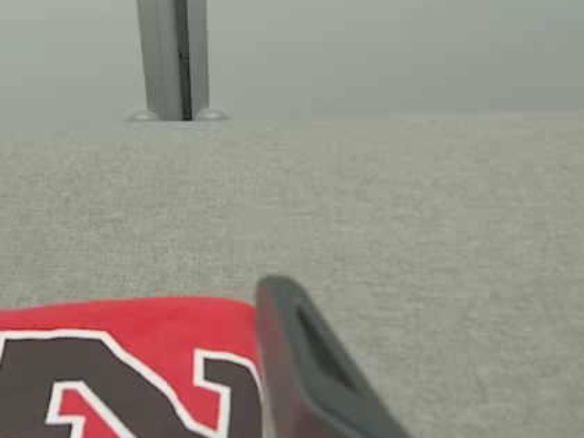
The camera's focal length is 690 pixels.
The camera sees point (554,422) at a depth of 206 mm.
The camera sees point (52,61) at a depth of 657 mm.
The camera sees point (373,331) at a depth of 232 mm.
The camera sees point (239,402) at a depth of 167 mm.
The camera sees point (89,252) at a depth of 264 mm.
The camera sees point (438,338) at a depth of 232 mm.
